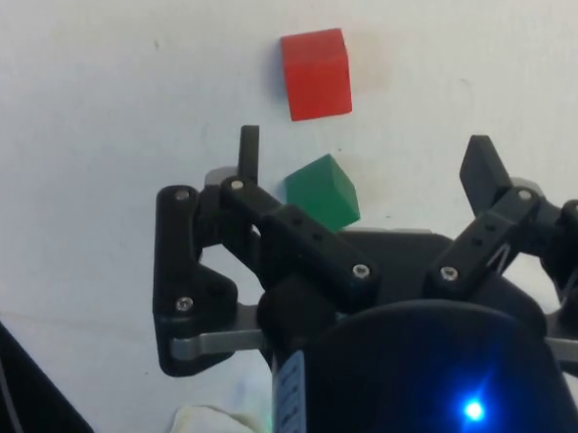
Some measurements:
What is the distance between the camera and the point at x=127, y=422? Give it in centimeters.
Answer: 85.1
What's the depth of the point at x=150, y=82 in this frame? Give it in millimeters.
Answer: 502
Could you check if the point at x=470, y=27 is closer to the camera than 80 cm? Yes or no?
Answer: Yes.
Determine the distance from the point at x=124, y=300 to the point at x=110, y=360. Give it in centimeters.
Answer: 12.0
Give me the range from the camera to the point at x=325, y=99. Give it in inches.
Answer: 18.3
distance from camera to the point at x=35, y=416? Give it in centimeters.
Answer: 82.2
